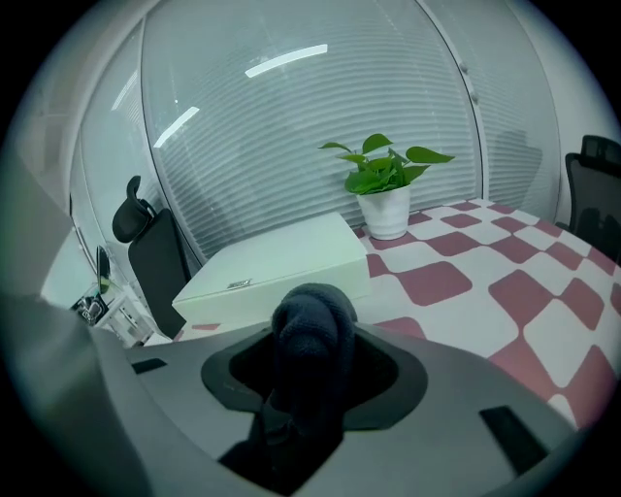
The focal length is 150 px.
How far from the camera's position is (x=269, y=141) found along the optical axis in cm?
34.5

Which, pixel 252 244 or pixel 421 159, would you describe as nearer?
pixel 421 159

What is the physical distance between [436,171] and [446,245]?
302 millimetres

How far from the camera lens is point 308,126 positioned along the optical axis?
1.061 feet

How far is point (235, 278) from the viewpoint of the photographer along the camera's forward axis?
195 mm

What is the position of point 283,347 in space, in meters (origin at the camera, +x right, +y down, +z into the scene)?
(-0.016, 0.059, 0.076)

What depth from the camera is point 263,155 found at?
14.34 inches

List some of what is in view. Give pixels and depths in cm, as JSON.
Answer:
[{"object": "potted plant", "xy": [388, 184], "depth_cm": 20.9}, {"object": "dark grey cloth", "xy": [313, 326], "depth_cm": 7.4}, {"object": "pale green box", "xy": [276, 257], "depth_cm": 21.5}]

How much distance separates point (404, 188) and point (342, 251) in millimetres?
168

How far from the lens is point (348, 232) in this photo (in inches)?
8.37

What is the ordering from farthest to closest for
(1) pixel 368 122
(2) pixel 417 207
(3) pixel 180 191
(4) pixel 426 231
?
(3) pixel 180 191 > (2) pixel 417 207 > (1) pixel 368 122 > (4) pixel 426 231

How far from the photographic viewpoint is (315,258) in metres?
0.177

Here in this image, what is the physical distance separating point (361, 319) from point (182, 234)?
67.1 centimetres

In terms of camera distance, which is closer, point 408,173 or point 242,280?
point 242,280

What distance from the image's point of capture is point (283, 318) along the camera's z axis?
0.087 m

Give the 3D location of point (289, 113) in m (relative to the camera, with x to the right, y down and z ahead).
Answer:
(-0.058, -0.363, 0.307)

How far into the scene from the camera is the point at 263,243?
11.98 inches

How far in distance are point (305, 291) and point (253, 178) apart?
1.366 ft
